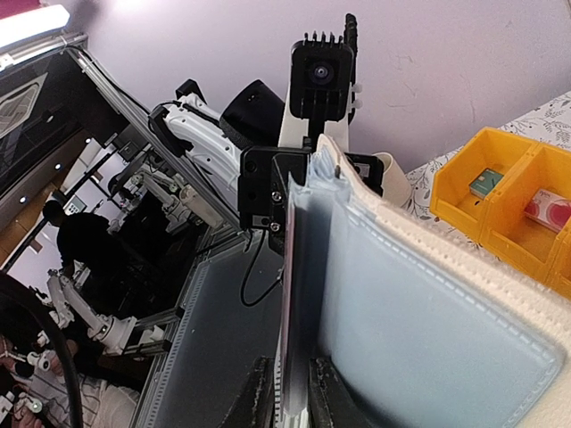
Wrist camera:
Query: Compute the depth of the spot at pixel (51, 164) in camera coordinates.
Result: Around 142.8 in
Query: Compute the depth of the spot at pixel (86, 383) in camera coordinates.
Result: Around 30.7 in
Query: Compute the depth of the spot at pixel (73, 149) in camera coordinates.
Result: Around 155.8 in
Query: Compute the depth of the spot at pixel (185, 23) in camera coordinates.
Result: Around 21.1 in
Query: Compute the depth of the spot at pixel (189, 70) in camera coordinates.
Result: Around 23.8 in
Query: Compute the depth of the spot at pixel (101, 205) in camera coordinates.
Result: Around 129.0 in
